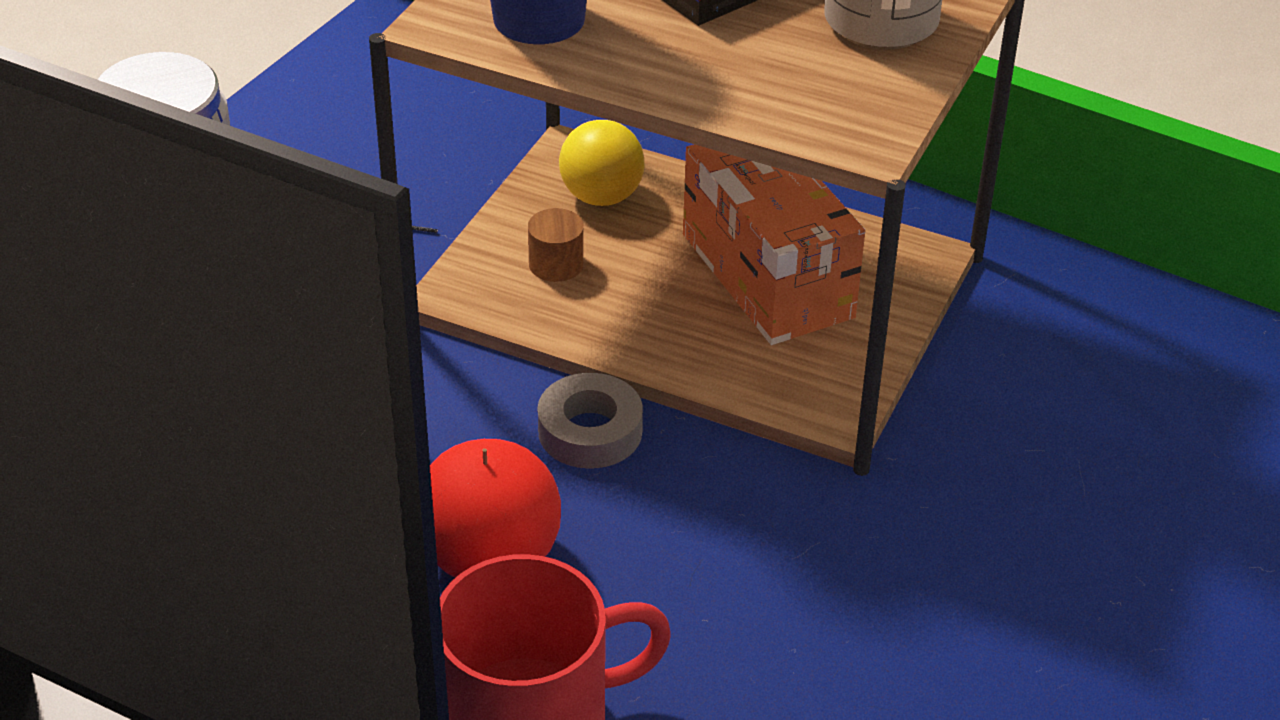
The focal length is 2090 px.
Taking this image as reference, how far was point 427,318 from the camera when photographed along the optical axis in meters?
1.318

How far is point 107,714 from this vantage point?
1083 millimetres

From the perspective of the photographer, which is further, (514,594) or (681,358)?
(681,358)

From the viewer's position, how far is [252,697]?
92.6 centimetres

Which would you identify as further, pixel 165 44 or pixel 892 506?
pixel 165 44

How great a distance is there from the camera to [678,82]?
3.801 feet

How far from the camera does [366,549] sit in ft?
2.663

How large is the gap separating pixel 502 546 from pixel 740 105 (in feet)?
0.892

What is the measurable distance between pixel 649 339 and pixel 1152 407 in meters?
0.311

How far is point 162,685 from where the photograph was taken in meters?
0.960

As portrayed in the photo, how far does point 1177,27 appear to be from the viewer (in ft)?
10.463

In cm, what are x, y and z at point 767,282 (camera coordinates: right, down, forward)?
(7.8, -4.7, 127.5)

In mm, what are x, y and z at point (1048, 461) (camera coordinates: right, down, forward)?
(243, 60, 1244)

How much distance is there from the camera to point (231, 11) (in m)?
3.183

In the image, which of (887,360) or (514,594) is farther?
(887,360)

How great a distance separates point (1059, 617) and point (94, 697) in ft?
1.692

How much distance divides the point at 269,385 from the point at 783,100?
45.5cm
